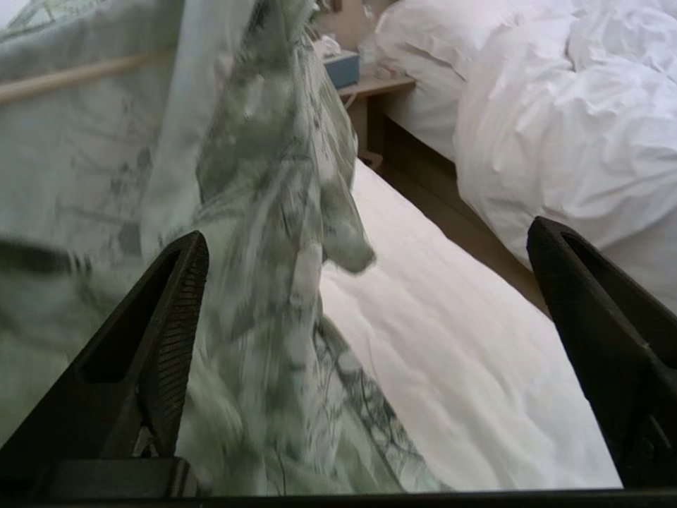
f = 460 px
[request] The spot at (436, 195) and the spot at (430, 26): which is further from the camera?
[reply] the spot at (436, 195)
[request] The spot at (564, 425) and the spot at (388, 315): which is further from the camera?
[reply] the spot at (388, 315)
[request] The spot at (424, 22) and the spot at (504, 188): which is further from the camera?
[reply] the spot at (424, 22)
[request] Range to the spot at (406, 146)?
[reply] roughly 5.4 feet
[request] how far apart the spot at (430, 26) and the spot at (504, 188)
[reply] roughly 1.9 feet
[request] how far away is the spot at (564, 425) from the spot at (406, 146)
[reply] roughly 4.4 feet
